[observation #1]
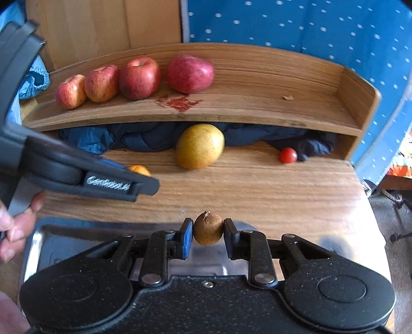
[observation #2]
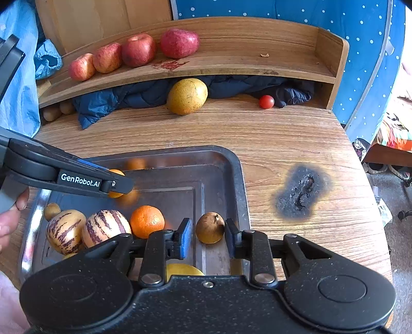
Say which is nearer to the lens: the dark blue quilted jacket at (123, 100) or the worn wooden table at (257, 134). worn wooden table
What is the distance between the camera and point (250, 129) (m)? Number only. 0.265
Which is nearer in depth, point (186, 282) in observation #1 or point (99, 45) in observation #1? point (186, 282) in observation #1
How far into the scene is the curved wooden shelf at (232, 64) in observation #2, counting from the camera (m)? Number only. 0.261
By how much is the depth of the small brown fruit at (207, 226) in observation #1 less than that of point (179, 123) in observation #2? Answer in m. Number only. 0.156
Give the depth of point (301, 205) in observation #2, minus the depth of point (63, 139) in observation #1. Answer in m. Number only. -0.092
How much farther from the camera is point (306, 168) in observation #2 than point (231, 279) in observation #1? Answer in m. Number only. 0.159
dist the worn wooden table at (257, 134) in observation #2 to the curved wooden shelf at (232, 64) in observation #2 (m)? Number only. 0.119
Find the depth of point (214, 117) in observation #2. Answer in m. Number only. 0.287
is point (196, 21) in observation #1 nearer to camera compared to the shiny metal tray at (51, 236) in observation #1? no
